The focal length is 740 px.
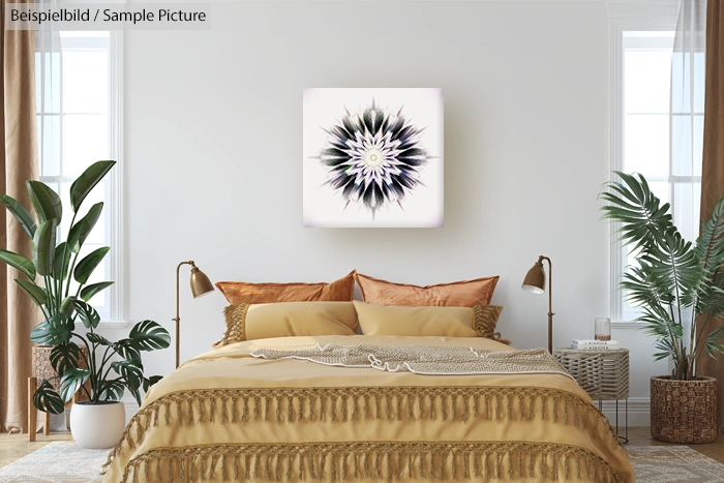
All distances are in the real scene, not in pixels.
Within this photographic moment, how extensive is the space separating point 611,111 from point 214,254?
2.98 meters

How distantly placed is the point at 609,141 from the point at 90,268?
3623 mm

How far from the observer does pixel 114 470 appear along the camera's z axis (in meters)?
2.99

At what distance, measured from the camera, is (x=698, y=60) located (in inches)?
204

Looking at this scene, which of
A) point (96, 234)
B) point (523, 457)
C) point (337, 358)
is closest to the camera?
point (523, 457)

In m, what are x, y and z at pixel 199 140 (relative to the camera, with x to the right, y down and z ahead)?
(-1.15, -0.72, 5.24)

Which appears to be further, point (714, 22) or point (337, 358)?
point (714, 22)

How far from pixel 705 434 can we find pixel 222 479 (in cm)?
329

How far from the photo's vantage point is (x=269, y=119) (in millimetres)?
5250

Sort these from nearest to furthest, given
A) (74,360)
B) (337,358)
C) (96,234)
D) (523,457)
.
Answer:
1. (523,457)
2. (337,358)
3. (74,360)
4. (96,234)

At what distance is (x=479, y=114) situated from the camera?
5258mm

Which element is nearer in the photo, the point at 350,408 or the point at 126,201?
the point at 350,408

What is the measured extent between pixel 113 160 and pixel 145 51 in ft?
3.11

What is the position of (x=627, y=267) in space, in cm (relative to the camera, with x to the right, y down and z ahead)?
(188, 18, 526)

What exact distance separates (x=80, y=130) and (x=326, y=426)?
338 cm

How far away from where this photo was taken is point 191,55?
5.25 meters

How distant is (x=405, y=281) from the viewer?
17.1 feet

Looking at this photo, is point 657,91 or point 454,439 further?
point 657,91

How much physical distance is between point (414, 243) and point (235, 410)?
248 centimetres

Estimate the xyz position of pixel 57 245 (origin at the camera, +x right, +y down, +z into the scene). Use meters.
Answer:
(-1.95, 0.03, 4.75)

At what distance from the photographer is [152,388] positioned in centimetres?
316

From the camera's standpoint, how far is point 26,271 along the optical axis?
15.1 feet

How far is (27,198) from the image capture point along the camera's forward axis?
5.07 m
